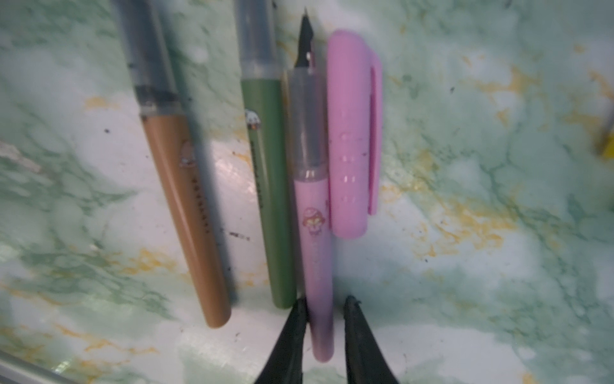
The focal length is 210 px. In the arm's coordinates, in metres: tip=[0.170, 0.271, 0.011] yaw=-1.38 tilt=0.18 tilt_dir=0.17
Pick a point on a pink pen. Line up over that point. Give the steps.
Pink pen: pixel (315, 232)
Spot straight below the gripper: (322, 308)
Gap right in the image ≈ -0.002 m
Gap up in the image ≈ 0.040 m
Image right, in the arm's axes = (cos(yaw), sin(yaw)) = (cos(-1.38), sin(-1.38)) = (0.190, -0.982)
Image up, in the arm's axes = (-sin(yaw), cos(yaw)) = (0.982, 0.190)
Move = gap right × image right + gap up × image up = -0.002 × (0.190, -0.982) + 0.040 × (0.982, 0.190) = (0.039, 0.010) m
Target = tip + move = (0.170, 0.271) + (0.039, 0.010) = (0.209, 0.281) m
Distance to move = √(0.039² + 0.010²) = 0.040 m
Already lined up (within 0.02 m)? 0.040 ≥ 0.02, so no
